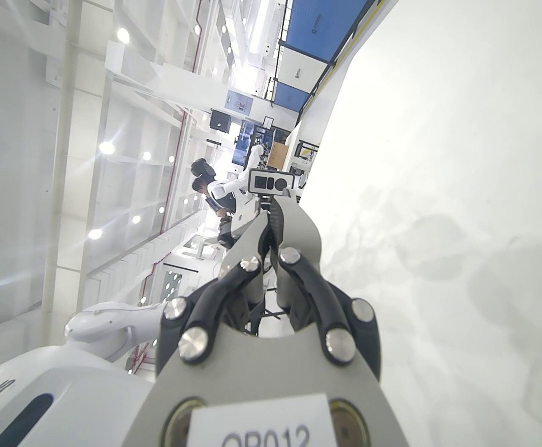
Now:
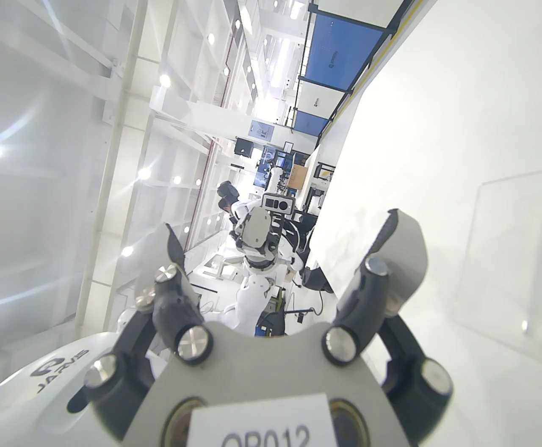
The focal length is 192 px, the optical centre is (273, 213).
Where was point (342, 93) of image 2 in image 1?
[324, 64]
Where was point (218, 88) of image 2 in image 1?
[188, 50]
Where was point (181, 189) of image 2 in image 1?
[151, 166]
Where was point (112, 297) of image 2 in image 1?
[83, 283]
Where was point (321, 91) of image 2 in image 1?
[303, 61]
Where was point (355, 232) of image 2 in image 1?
[340, 220]
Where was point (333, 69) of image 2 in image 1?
[317, 36]
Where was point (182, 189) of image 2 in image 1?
[153, 166]
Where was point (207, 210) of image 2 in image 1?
[183, 189]
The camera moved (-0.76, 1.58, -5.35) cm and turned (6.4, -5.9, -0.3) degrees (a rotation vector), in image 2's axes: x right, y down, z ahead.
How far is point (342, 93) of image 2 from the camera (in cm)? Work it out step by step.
In image 1: (324, 64)
Lens distortion: small
Without the rotation = (324, 64) rotated by (-6.4, 5.9, 0.3) degrees = (342, 92)
Shift in y = 92 - 93 = -1 px, too small to triangulate
Depth by eye: about 292.3 cm
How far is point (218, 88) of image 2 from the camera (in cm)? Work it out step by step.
In image 1: (188, 50)
Lens distortion: small
Without the rotation = (188, 50) rotated by (-6.4, 5.9, 0.3) degrees = (217, 88)
Shift in x = 217 - 218 = -1 px, too small to triangulate
Depth by eye: about 626.8 cm
